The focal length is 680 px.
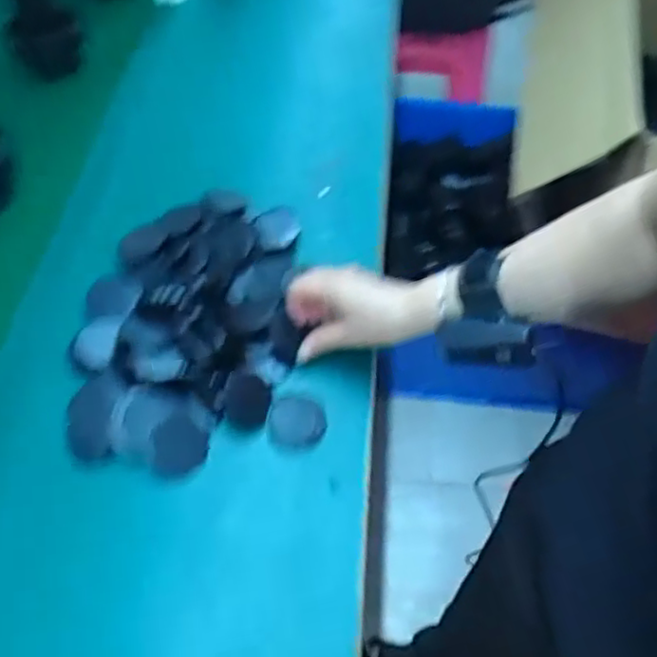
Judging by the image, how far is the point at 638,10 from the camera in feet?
4.005

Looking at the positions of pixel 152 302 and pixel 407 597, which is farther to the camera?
pixel 407 597

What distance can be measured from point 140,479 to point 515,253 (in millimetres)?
360

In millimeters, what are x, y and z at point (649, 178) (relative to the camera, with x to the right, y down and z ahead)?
(212, -99, 446)

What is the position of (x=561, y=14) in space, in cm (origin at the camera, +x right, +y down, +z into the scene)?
(40.4, -54.3, 115.2)

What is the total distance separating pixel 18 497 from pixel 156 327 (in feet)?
0.580

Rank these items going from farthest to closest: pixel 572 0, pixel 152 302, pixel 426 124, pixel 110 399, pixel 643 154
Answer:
1. pixel 426 124
2. pixel 572 0
3. pixel 643 154
4. pixel 152 302
5. pixel 110 399

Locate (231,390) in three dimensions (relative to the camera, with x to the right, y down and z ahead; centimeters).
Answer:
(-8.4, 5.4, 58.7)

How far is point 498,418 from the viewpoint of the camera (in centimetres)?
146.9

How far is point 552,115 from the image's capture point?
47.14 inches

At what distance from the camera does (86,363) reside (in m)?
0.611

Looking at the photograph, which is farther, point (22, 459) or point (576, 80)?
point (576, 80)

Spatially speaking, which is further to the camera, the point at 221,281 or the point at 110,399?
the point at 221,281

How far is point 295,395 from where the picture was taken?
1.988ft

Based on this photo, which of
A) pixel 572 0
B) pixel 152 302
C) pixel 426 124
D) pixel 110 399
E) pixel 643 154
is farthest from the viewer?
pixel 426 124

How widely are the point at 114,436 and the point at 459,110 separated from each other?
114.9 cm

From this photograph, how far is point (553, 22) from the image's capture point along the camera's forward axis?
1144mm

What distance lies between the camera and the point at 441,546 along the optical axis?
1275mm

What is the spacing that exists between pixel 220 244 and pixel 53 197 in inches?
27.80

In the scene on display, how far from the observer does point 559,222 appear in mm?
499

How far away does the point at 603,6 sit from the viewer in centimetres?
118.0

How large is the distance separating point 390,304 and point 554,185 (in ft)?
1.410

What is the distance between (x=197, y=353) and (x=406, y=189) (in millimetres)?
969
